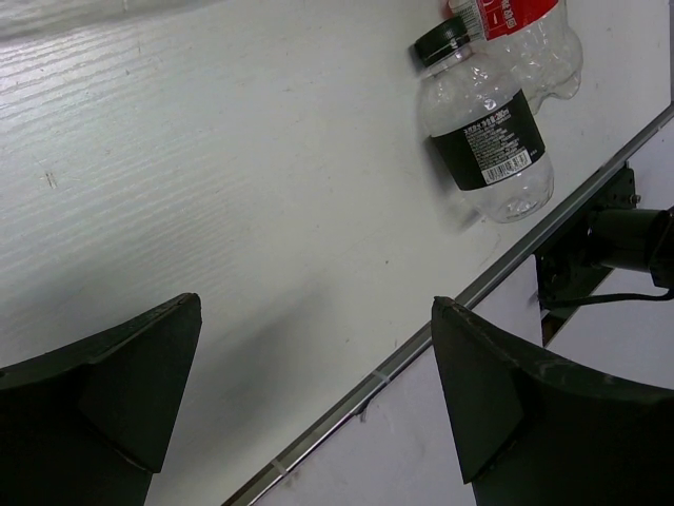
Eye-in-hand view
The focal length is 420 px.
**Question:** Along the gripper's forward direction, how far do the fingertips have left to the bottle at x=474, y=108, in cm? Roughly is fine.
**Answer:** 15 cm

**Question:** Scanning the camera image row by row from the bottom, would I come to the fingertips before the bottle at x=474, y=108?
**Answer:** yes

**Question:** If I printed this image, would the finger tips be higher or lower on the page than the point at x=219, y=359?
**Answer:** higher

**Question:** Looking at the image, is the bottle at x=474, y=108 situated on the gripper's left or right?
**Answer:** right

